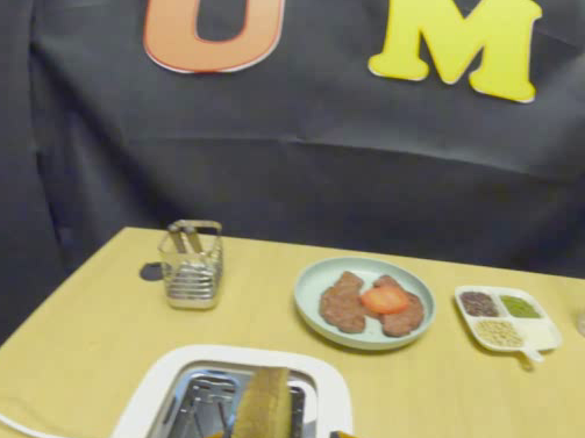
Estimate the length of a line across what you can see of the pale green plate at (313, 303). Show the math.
Physical size: about 20.1 cm
Opposite edges: (297, 304), (435, 304)
Apparent size = 435 - 297 = 138 px
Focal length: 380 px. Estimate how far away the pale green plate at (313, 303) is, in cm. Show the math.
Depth = focal length * physical size / apparent size = 380 * 20.1 / 138 = 55.3 cm
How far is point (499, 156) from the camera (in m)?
0.665
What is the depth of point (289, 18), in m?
0.555
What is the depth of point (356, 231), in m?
0.780
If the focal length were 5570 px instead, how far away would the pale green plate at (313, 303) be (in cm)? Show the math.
Depth = focal length * physical size / apparent size = 5570 * 20.1 / 138 = 811.3 cm
